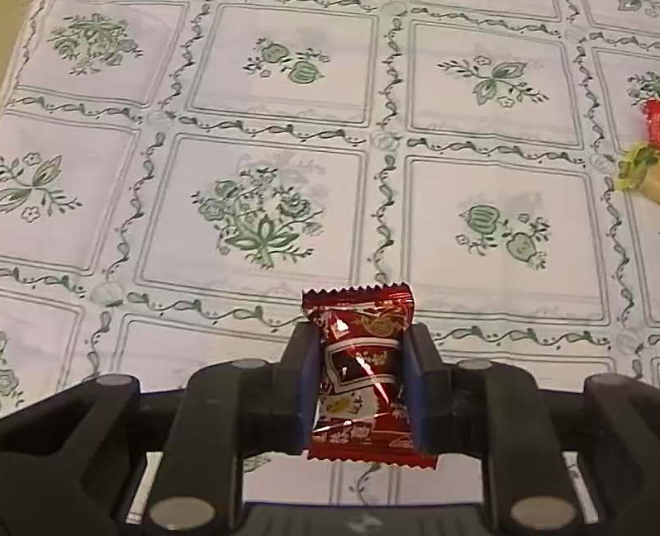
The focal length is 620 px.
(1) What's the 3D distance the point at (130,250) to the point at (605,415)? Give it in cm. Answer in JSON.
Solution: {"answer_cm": 19.7}
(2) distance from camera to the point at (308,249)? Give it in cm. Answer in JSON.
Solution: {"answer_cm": 24.1}
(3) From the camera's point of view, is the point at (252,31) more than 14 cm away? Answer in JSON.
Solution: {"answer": true}
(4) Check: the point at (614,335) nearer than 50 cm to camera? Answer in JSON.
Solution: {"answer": true}
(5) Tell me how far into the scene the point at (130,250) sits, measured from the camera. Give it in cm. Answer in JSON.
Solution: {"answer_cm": 23.8}
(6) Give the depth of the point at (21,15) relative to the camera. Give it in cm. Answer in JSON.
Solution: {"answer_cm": 79.2}
